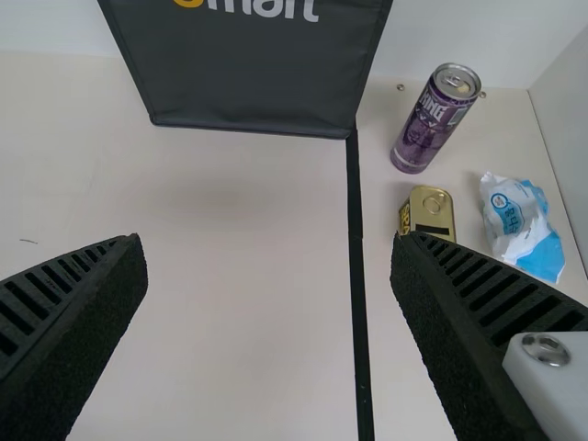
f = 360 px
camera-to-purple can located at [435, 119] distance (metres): 0.419
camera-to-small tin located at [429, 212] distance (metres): 0.447
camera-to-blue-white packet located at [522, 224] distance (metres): 0.436
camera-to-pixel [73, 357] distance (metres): 0.074
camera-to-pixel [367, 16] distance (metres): 0.371
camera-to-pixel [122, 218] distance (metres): 0.461
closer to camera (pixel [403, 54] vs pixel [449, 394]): pixel [449, 394]
